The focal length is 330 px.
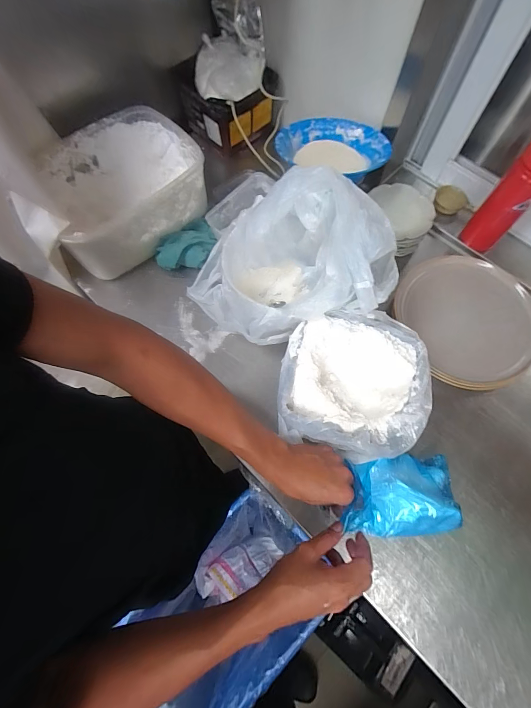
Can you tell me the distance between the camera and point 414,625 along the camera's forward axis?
0.468m

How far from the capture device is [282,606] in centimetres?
36.5

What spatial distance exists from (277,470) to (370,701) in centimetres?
116.0

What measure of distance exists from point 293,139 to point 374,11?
305 millimetres

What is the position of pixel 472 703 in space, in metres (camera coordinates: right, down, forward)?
(0.277, 0.469, 0.436)

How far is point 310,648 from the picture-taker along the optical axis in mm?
1093

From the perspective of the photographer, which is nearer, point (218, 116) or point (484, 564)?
point (484, 564)

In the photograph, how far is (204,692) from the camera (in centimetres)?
68.9

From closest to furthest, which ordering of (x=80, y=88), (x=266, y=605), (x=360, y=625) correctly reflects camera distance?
(x=266, y=605), (x=80, y=88), (x=360, y=625)

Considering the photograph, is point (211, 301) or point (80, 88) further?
point (80, 88)

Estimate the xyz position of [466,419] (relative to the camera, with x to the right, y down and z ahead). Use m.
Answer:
(0.359, 0.116, 0.580)

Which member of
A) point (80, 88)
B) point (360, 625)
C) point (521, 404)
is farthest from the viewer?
point (360, 625)

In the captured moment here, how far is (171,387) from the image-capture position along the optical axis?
14.01 inches

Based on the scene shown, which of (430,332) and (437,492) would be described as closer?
(437,492)

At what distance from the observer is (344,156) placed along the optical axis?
69.1 centimetres

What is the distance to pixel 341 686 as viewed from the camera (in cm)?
106.8

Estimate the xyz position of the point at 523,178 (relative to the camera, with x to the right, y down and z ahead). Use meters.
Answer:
(0.433, -0.296, 0.547)

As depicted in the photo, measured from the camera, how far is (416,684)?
1.004 meters

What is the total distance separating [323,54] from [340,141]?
11.56 inches

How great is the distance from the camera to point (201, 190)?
2.191ft

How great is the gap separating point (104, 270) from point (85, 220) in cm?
13.6

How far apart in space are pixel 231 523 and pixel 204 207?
0.742 meters

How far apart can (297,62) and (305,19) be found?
122mm
